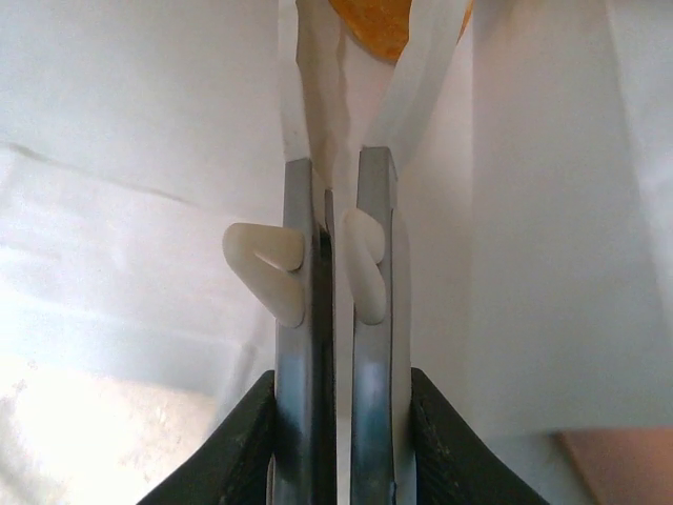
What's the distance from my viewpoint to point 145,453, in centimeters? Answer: 16 cm
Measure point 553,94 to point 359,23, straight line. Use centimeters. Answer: 10 cm
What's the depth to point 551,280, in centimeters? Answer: 19 cm
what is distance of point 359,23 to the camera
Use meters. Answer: 0.19 m
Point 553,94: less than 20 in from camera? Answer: Yes
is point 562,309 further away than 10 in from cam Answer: No
